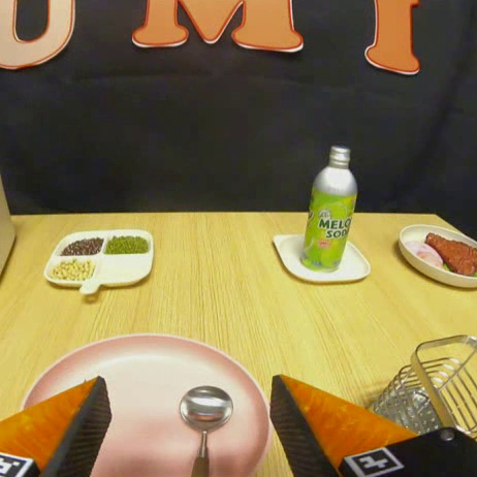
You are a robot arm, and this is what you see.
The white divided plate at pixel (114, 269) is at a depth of 44.8cm.
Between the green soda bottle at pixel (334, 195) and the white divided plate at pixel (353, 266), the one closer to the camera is the green soda bottle.
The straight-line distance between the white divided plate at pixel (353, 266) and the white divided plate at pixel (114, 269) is 34.5cm.
